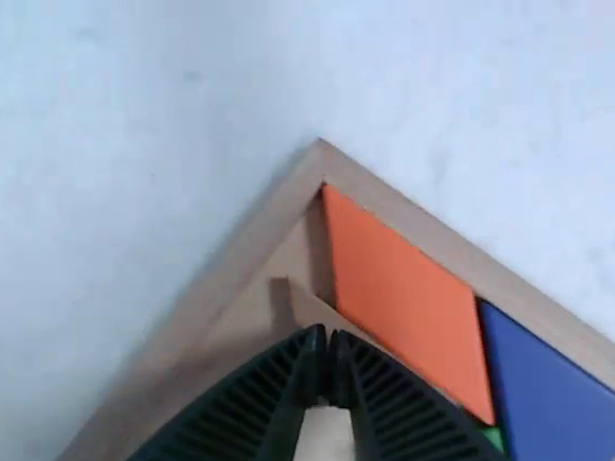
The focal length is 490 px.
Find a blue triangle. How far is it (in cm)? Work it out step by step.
Pixel: (566, 424)
Opposite edges: (506, 439), (563, 358)
Size in pixels = sqrt((563 - 506)^2 + (439 - 358)^2) = 99 px
Physical size: about 2.5 cm
Distance from the camera = focal length * physical size / size in pixels = 490 * 2.5 / 99 = 12.4 cm
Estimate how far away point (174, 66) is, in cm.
14.1
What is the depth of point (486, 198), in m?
0.136
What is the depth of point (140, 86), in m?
0.140
